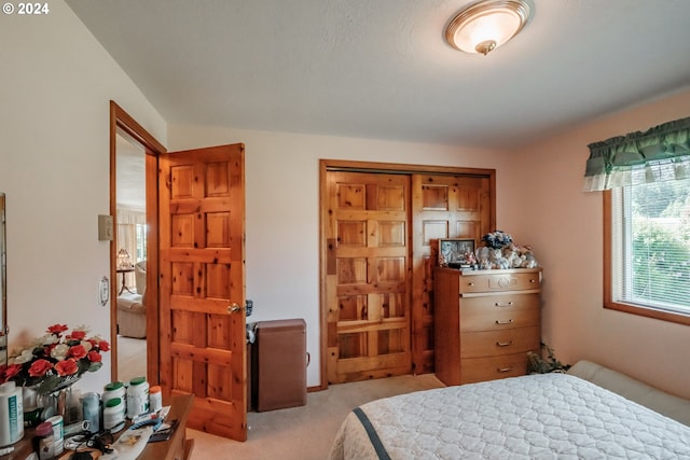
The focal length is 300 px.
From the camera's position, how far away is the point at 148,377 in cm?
241

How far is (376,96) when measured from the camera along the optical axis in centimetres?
205

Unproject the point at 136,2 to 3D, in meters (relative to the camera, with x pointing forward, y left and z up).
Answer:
(1.19, 0.84, 0.92)

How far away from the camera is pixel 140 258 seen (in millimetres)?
7473

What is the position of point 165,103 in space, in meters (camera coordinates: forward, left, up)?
(2.17, 1.31, 0.92)

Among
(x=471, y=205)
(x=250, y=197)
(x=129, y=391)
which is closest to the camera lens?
(x=129, y=391)

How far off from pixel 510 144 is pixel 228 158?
2883 millimetres

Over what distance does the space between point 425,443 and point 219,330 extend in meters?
1.57

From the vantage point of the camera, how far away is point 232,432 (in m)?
2.12

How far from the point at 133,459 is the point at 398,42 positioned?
1979 millimetres

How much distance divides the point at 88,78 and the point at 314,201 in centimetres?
180

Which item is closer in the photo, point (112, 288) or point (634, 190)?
point (112, 288)

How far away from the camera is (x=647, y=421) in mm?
1364

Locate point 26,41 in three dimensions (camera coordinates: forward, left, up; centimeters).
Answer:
(100, 108, 64)

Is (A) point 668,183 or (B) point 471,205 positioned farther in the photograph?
(B) point 471,205

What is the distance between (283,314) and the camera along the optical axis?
2771mm

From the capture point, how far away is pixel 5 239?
0.92 metres

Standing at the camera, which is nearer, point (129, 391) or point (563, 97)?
point (129, 391)

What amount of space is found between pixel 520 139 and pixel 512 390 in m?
2.43

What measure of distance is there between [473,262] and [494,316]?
0.53 meters

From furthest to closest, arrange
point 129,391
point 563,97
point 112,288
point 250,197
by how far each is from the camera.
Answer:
point 250,197
point 563,97
point 112,288
point 129,391

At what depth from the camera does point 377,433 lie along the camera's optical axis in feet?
4.36

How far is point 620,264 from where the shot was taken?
7.82 ft
